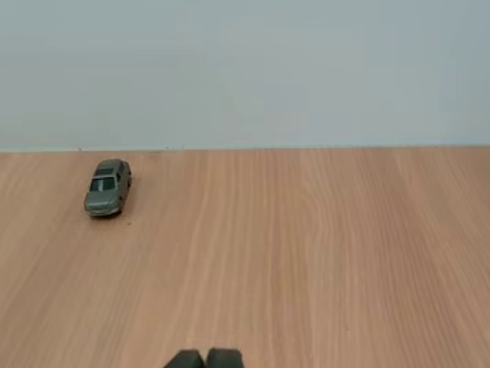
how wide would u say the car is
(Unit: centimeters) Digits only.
2.8
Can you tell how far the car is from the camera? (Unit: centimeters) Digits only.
40.7
